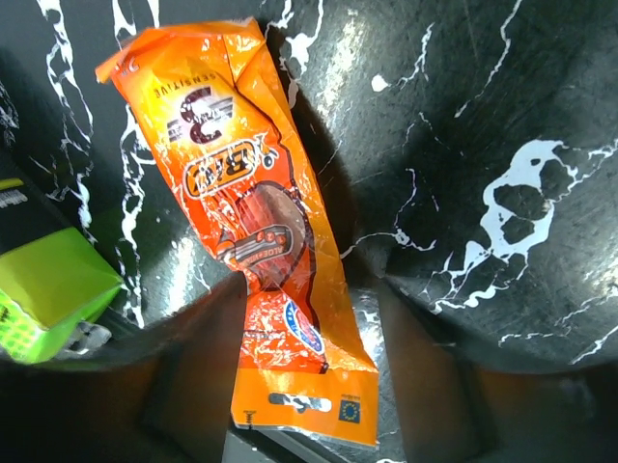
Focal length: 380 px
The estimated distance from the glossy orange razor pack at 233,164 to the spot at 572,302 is 13.5 cm.
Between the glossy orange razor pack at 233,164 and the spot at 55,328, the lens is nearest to the glossy orange razor pack at 233,164.
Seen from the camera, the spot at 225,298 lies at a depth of 11.6 cm.
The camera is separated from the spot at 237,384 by 16.7 cm.
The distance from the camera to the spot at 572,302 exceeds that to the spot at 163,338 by 4.9 cm.
